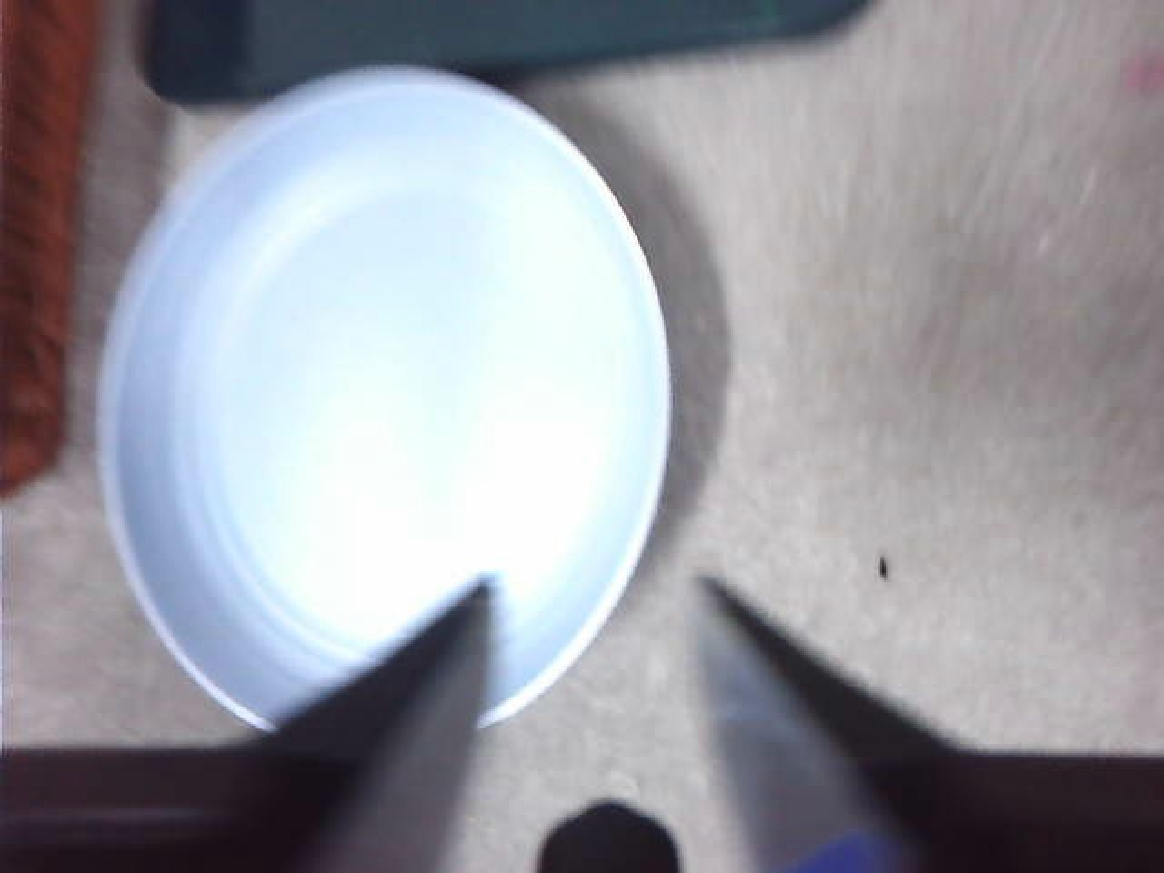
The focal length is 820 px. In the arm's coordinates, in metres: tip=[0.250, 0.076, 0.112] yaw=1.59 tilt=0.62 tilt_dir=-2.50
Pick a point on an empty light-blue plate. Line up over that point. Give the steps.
Empty light-blue plate: at (382, 384)
Where the gripper would land: (746, 589)
Offset right in the image ≈ -0.116 m
Offset up in the image ≈ 0.061 m
Image right, in the arm's axes = (cos(yaw), sin(yaw)) = (cos(1.59), sin(1.59)) = (-0.019, 1.000)
Image up, in the arm's axes = (-sin(yaw), cos(yaw)) = (-1.000, -0.019)
Move = offset right · image right + offset up · image up = -0.116 · (-0.019, 1.000) + 0.061 · (-1.000, -0.019) = (-0.059, -0.117) m
Target = tip + move = (0.250, 0.076) + (-0.059, -0.117) = (0.191, -0.041) m
Distance to move = √((-0.059)² + (-0.117)²) = 0.131 m
Lined up already (within 0.02 m)? 0.131 ≥ 0.02, so no
